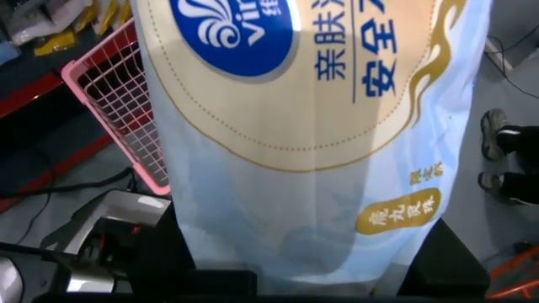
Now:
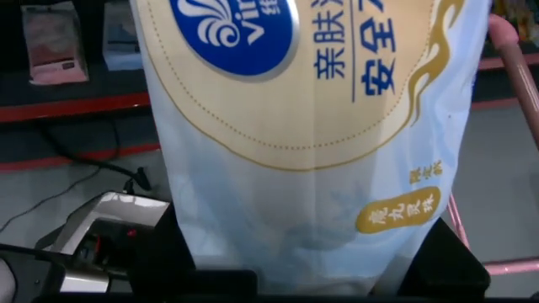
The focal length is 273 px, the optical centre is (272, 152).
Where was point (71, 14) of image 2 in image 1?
out of view
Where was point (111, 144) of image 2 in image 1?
[54, 163]
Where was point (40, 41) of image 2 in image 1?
out of view
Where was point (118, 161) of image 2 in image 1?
[71, 177]
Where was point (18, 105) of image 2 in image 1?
out of view
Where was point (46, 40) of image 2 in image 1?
out of view
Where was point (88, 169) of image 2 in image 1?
[46, 197]
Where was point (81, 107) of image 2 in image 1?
out of view
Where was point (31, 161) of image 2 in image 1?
out of view
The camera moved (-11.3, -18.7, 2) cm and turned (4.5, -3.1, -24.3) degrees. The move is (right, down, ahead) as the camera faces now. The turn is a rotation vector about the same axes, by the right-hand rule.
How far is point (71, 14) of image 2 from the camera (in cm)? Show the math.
Match in image 1: out of view, so can't triangulate
Estimated depth: about 69.3 cm
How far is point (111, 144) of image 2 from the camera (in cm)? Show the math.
Match in image 1: (54, 163)
Lens distortion: too large to triangulate
Estimated depth: about 107.5 cm
